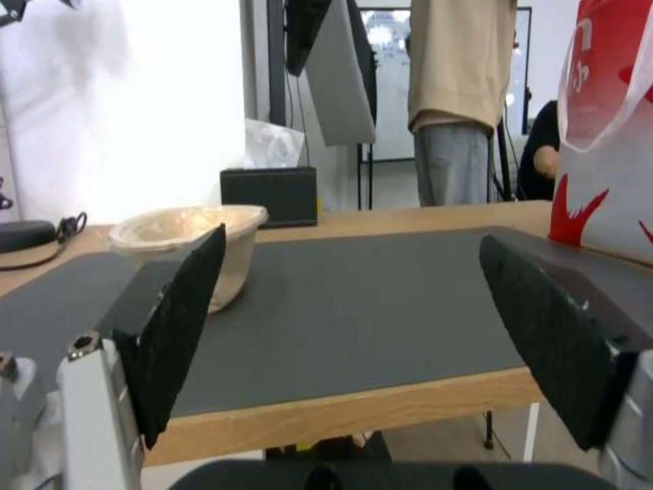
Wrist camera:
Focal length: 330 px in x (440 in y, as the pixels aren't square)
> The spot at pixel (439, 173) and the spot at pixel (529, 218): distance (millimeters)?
Estimated: 565 millimeters.
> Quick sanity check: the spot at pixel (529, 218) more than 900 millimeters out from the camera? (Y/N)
N
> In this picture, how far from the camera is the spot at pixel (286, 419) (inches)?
Its depth is about 9.4 inches.
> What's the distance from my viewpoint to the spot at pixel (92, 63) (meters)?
Its depth is about 0.762 meters.
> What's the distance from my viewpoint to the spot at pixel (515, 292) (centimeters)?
Looks like 10.4 centimeters.
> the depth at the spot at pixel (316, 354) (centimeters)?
The depth is 28.9 centimeters.
